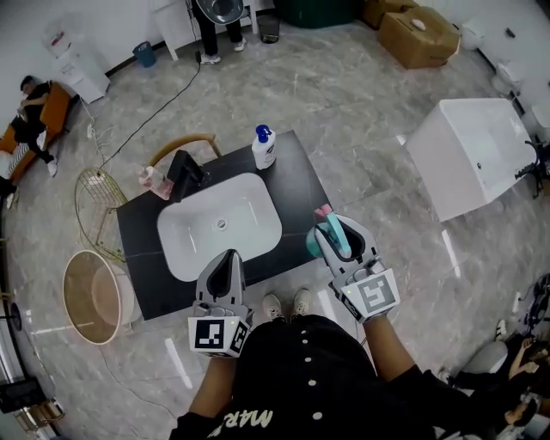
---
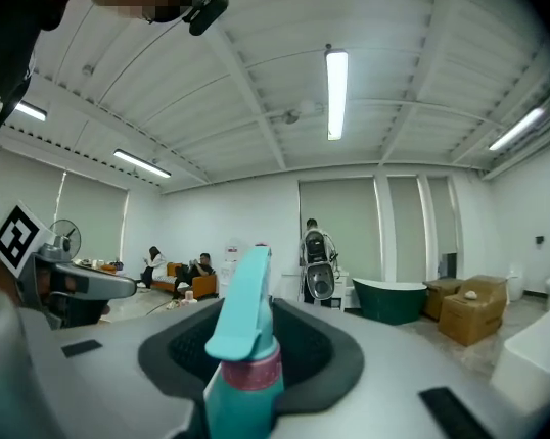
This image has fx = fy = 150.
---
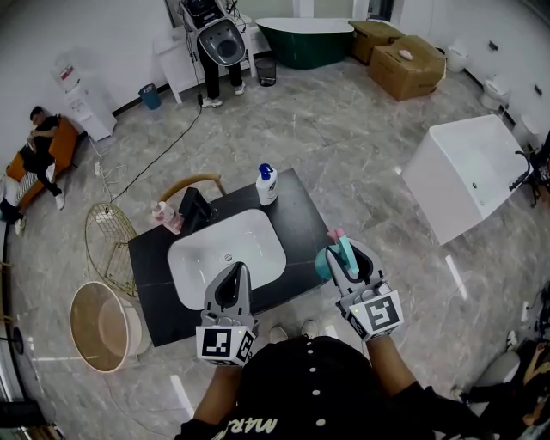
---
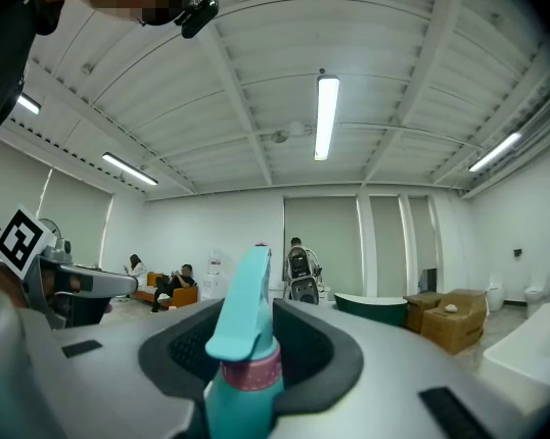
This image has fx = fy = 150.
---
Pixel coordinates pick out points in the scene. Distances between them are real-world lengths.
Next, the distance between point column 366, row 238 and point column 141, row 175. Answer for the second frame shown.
roughly 5.50 meters
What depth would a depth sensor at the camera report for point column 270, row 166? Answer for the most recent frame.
Roughly 2.88 meters.
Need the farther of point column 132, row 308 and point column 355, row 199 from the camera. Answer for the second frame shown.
Point column 355, row 199 is the farther one.
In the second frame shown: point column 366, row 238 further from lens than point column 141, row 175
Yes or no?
no
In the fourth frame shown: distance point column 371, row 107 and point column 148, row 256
About 5.46 meters apart.
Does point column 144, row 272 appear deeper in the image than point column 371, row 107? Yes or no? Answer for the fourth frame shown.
yes
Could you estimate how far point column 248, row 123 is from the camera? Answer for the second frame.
About 2.03 meters.
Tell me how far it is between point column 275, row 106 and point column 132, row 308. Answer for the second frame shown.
Close to 3.83 meters.
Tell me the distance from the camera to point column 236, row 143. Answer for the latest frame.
It's roughly 2.22 meters from the lens.
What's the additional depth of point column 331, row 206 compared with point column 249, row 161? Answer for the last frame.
Approximately 0.46 meters.
